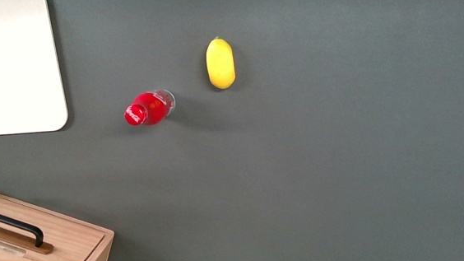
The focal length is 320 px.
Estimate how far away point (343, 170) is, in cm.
61.6
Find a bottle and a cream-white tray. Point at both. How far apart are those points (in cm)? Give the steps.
Bottle: at (150, 106), depth ≈ 47.2 cm
Cream-white tray: at (0, 87), depth ≈ 60.3 cm
Gap in the image plane ≈ 31.7 cm
Depth gap = 60.3 - 47.2 = 13.1 cm
Straight-line distance = √(gap in the image plane² + depth gap²) = √(31.7² + 13.1²) = 34.3 cm
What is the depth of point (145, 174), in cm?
63.7
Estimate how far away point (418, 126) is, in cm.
58.5
